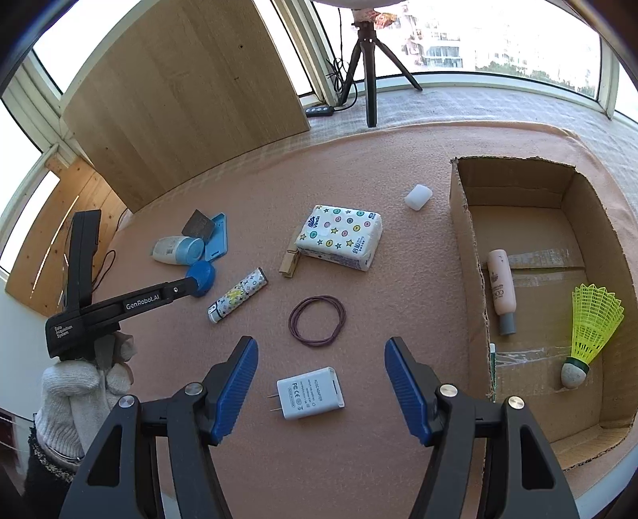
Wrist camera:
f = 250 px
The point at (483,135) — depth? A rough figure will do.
26 cm
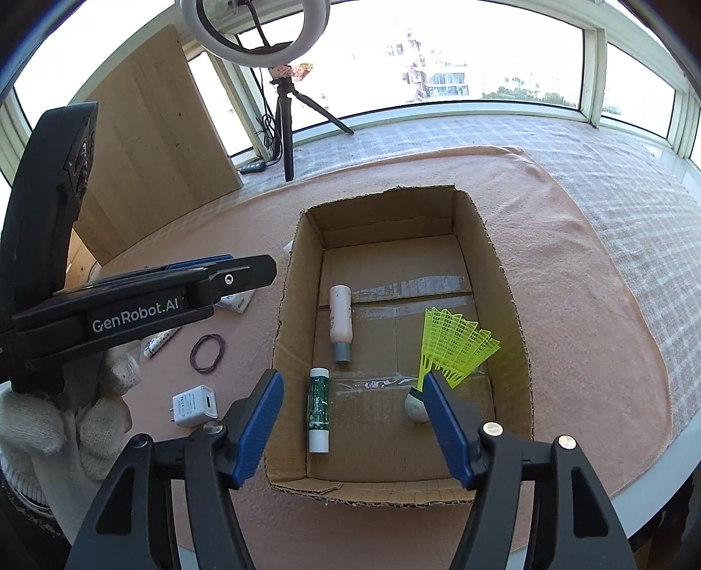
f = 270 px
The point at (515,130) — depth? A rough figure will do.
40 cm
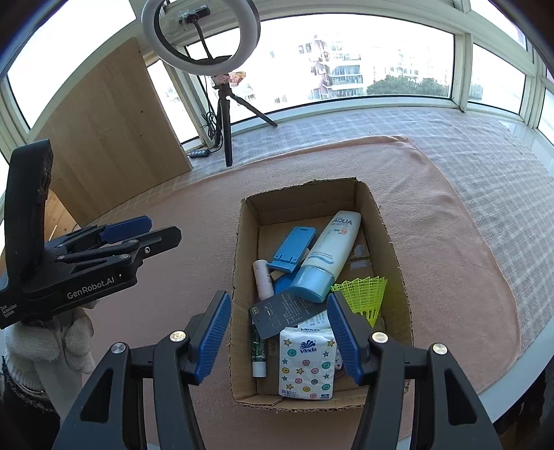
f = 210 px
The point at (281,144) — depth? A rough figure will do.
46 cm
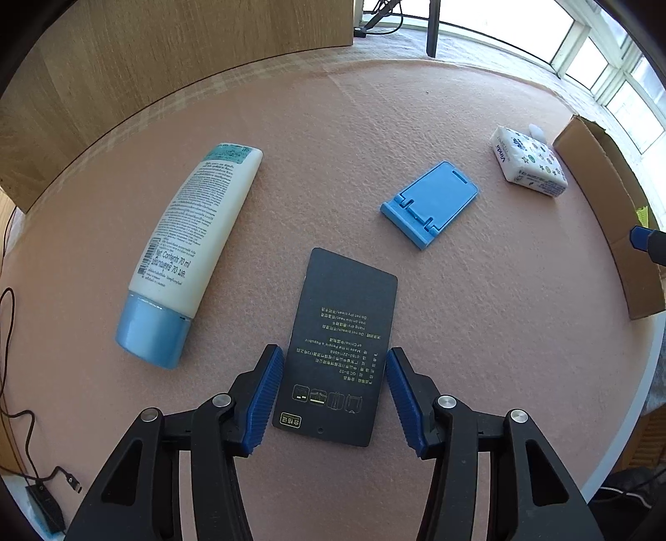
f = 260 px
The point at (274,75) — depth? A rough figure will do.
20 cm
